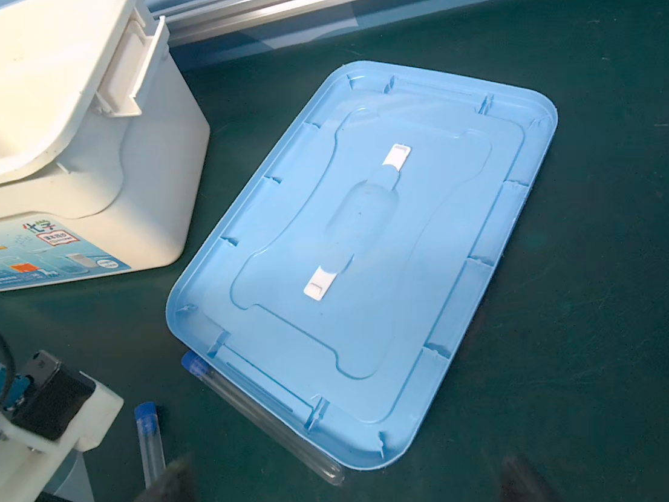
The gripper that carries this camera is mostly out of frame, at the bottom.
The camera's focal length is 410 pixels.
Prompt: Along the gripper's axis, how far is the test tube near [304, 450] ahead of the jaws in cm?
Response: 13.3 cm.

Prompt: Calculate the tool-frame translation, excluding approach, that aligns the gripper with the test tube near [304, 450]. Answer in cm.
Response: Left by 2.1 cm, down by 16.3 cm.

